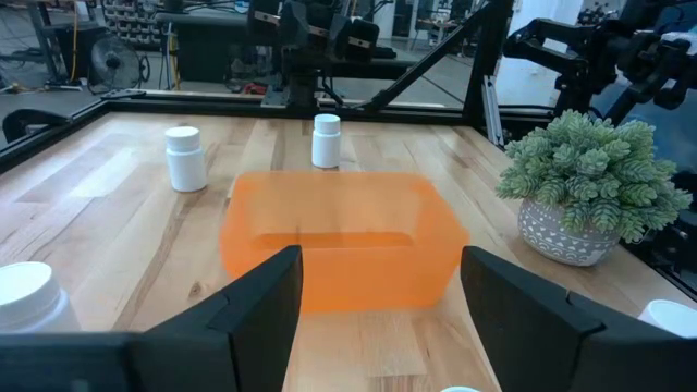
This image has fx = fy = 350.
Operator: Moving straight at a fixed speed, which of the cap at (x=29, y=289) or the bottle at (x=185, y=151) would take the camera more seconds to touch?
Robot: The bottle.
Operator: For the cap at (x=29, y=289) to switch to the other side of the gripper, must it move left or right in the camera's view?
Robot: Right.
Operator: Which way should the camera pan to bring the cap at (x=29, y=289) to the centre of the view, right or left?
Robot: Left.
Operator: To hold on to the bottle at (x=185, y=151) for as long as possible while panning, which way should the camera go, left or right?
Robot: Left.
